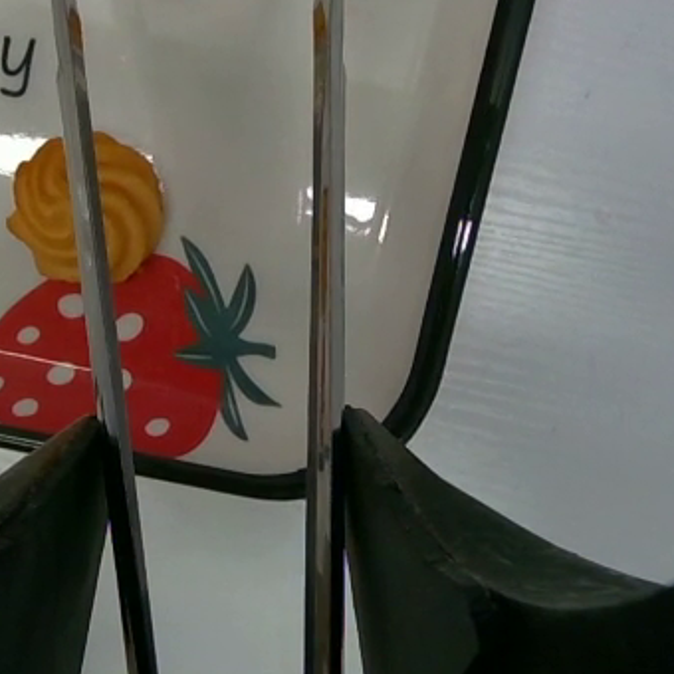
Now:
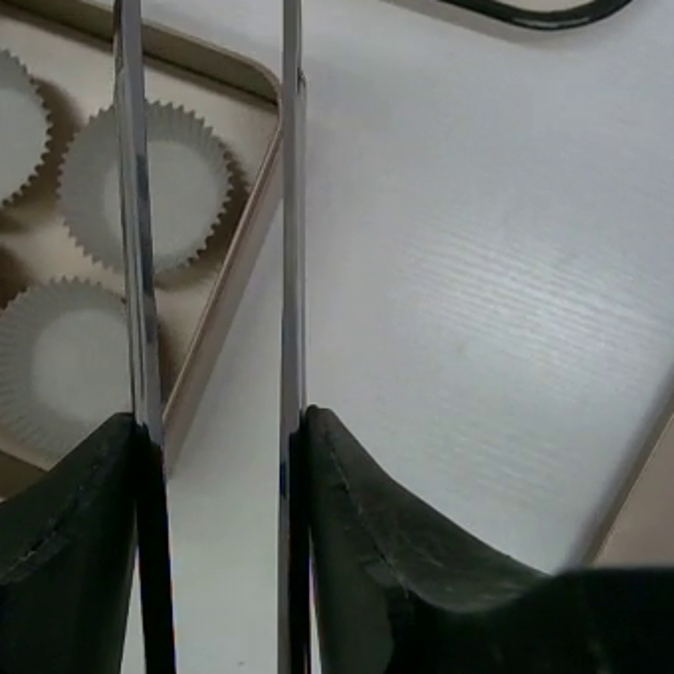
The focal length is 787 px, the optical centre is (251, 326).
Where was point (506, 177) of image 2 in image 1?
[276, 646]
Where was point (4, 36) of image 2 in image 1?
out of view
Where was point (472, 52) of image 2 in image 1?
[207, 499]
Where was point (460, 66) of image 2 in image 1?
[194, 518]
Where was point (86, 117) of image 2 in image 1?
out of view
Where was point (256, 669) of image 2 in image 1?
out of view
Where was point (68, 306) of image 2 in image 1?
out of view
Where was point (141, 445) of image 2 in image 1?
on the gripper
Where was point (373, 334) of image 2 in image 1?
out of view
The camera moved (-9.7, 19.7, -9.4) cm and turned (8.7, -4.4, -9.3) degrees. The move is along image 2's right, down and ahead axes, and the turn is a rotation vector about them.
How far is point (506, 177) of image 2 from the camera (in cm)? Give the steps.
Match in image 1: (276, 646)
Lens distortion: small
Corrected for the turn = (276, 646) rotated by (-8.7, 4.4, 9.3) degrees = (274, 801)
Shift in y = 801 - 177 = 624 px
Pixels from centre = 801 - 326 = 475 px
Depth = (focal length * move down - pixels from centre * move ahead) / shift = (787 * 19.7 - 475 * (-9.4)) / 624 = (15503.9 - (-4465)) / 624 = 19968.9 / 624 = 32.0 cm
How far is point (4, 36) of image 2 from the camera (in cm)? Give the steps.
Match in image 1: out of view, so can't triangulate
Estimated depth: about 33.7 cm
